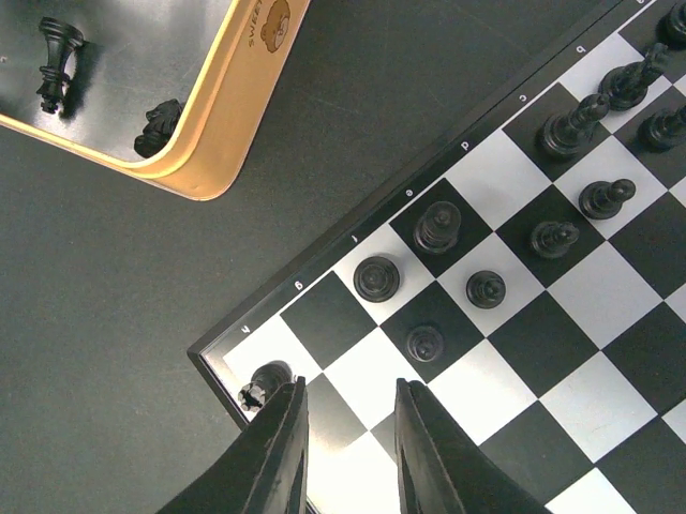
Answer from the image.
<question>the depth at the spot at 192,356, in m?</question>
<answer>0.191 m.</answer>
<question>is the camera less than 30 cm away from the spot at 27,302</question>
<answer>Yes.</answer>
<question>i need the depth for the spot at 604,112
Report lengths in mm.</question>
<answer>143 mm.</answer>
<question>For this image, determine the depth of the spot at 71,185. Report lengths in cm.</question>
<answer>22.4 cm.</answer>
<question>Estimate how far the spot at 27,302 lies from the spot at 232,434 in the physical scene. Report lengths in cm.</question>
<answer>13.2 cm.</answer>
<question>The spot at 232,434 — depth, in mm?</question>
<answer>200 mm.</answer>
